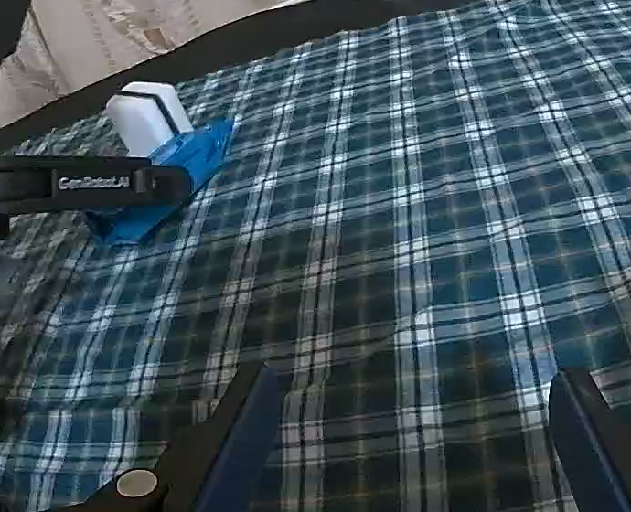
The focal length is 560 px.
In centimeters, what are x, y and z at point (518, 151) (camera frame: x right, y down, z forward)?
(9.3, -4.8, 24.6)

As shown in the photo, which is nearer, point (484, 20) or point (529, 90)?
point (529, 90)

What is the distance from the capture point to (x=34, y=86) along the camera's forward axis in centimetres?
54.7

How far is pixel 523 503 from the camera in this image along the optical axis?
139 mm

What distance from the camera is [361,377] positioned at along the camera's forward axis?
18.9 centimetres

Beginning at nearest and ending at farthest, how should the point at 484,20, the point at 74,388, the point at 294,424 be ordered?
the point at 294,424 < the point at 74,388 < the point at 484,20

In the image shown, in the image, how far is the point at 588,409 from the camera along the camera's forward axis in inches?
3.51

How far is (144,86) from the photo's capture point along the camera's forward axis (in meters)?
0.337

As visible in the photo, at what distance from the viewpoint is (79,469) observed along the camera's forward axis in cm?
20.3

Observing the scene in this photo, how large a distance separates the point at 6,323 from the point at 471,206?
0.868 feet

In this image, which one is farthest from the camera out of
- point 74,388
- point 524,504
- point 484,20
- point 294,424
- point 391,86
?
point 484,20

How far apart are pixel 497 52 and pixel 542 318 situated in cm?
20.7

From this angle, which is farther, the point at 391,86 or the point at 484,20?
the point at 484,20

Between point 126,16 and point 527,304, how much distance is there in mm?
483

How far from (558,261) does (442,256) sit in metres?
0.045

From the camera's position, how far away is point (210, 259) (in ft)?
0.882

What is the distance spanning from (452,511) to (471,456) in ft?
0.060

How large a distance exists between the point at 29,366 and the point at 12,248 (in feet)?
0.450

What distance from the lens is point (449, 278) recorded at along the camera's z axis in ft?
0.675

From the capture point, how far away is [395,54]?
0.363 meters

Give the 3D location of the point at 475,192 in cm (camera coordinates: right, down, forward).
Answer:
(6.9, -2.7, 23.6)

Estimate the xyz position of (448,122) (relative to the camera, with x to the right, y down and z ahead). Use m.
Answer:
(0.068, -0.070, 0.282)

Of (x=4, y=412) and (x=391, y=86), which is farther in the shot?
(x=391, y=86)
